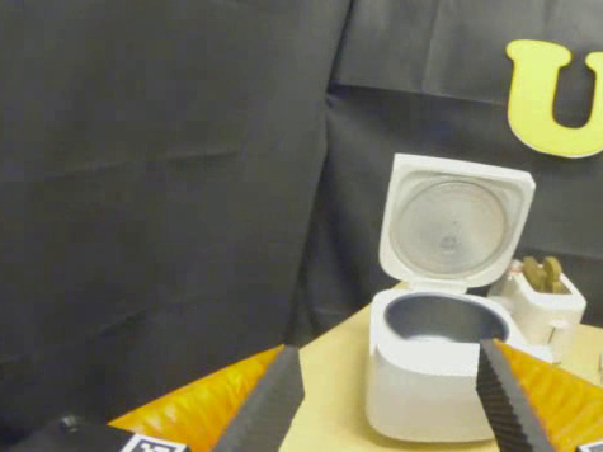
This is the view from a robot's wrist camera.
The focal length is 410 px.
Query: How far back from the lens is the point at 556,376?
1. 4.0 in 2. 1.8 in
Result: 1
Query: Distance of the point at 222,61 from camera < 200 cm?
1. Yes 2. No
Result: 1
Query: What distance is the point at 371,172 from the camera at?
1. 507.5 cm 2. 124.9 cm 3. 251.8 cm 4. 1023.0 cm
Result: 2
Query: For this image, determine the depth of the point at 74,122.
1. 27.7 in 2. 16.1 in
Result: 1
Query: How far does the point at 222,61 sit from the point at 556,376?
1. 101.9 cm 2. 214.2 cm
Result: 1
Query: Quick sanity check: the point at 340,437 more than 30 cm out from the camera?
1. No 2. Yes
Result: 2
